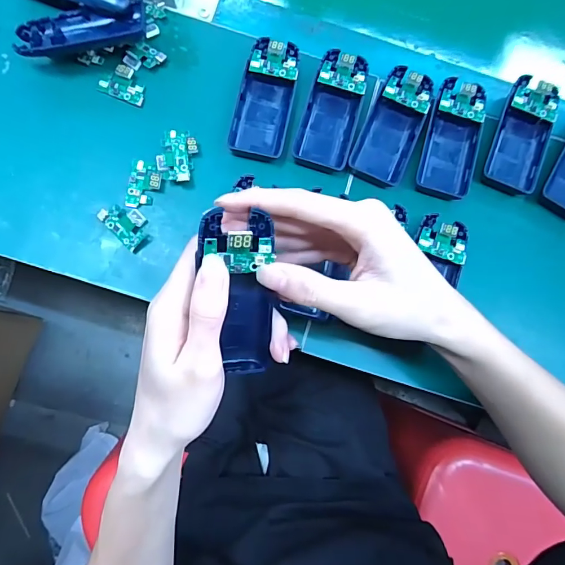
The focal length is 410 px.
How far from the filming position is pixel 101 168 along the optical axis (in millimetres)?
338

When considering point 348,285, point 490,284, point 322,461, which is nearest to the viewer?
point 348,285

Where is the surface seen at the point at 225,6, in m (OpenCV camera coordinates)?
(-0.051, -0.250, 0.372)

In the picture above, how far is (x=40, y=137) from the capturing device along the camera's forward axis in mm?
338

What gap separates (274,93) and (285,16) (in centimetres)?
8.7

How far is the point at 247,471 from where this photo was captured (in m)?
0.438

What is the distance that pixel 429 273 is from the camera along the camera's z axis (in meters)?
0.248

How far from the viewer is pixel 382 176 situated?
0.348 metres

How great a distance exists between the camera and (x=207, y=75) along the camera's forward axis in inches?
14.07

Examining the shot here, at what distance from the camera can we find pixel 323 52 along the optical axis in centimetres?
35.2

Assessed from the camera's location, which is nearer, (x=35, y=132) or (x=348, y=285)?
(x=348, y=285)

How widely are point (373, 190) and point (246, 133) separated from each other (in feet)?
0.383

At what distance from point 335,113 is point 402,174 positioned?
7.9cm

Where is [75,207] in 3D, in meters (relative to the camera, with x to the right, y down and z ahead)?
(-0.169, -0.061, 0.333)

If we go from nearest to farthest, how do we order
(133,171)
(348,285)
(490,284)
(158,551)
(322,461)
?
(348,285)
(158,551)
(133,171)
(322,461)
(490,284)

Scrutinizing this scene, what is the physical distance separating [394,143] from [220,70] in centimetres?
16.4

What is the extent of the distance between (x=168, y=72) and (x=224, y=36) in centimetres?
6.1

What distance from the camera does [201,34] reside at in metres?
0.363

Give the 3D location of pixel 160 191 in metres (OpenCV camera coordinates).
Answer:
(-0.100, -0.075, 0.338)

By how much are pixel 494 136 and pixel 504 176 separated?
0.115 feet

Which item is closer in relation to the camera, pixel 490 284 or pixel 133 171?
pixel 133 171

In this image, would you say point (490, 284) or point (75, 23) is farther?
point (490, 284)

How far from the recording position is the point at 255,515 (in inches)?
15.81
